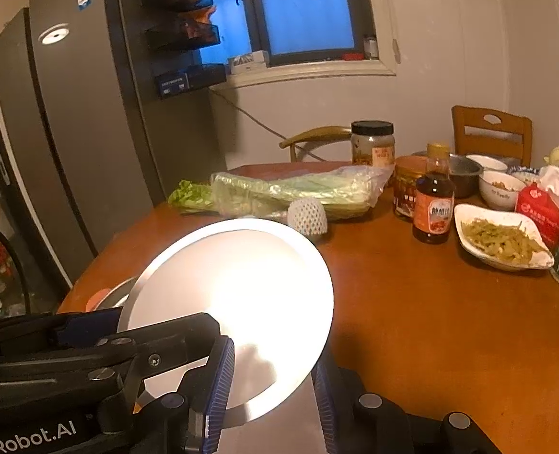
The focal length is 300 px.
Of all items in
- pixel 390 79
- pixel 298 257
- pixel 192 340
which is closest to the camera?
pixel 192 340

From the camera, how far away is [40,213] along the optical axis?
47.75 inches

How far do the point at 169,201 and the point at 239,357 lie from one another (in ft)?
1.599

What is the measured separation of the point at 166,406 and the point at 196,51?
1557 millimetres

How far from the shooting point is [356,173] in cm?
45.6

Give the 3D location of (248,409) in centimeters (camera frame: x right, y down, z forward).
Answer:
(-1.1, 6.4, 9.0)

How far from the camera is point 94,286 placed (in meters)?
0.427

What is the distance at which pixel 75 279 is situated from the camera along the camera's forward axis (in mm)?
1424

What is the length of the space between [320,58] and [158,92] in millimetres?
794

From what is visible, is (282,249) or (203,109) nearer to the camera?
(282,249)

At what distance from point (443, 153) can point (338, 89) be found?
43.61 inches

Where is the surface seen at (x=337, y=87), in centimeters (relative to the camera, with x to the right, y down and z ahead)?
(27.6, -67.9, 130.2)

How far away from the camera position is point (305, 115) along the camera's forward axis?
1.405 metres

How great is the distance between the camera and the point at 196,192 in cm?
56.2

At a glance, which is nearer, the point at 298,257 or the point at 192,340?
the point at 192,340

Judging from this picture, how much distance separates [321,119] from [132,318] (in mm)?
1423

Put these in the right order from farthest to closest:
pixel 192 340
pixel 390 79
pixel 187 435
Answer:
pixel 390 79 > pixel 192 340 > pixel 187 435

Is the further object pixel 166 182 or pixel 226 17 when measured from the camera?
pixel 226 17

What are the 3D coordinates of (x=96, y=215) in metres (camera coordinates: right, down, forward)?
(-0.790, -0.076, 1.107)

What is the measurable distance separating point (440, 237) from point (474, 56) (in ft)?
4.193

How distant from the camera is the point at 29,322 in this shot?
0.098 m

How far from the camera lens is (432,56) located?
1099 mm

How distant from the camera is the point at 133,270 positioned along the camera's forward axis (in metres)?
0.454
